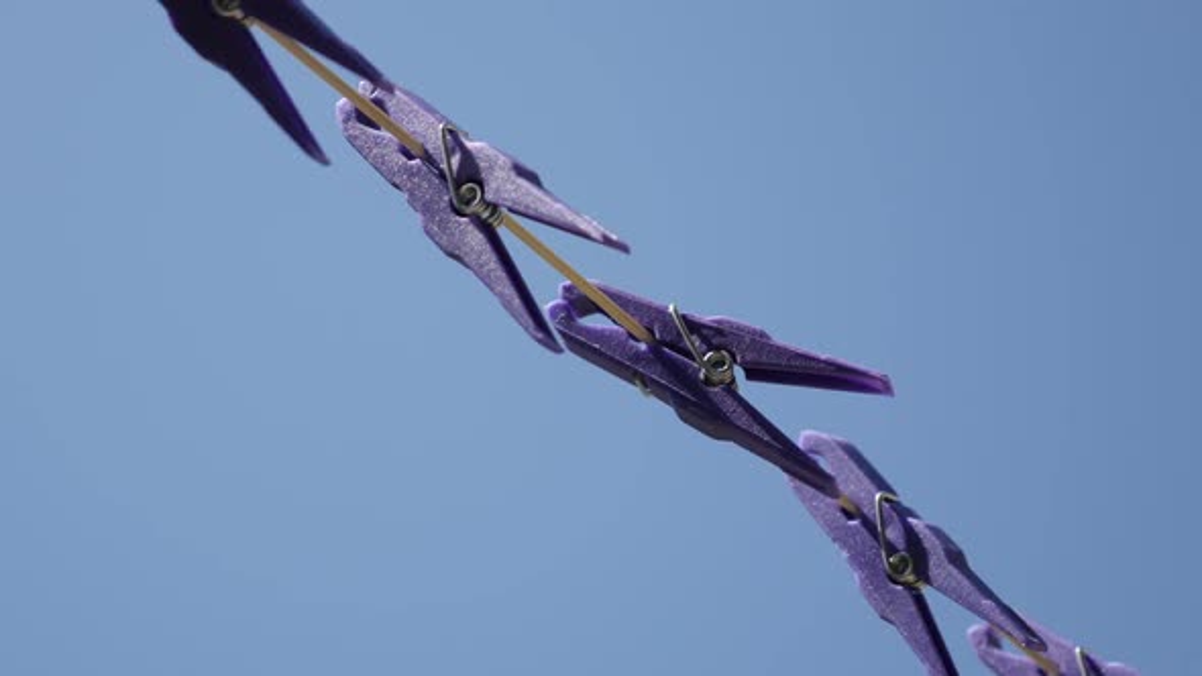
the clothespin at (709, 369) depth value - 49.1 cm.
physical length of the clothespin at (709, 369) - 7.3 cm.
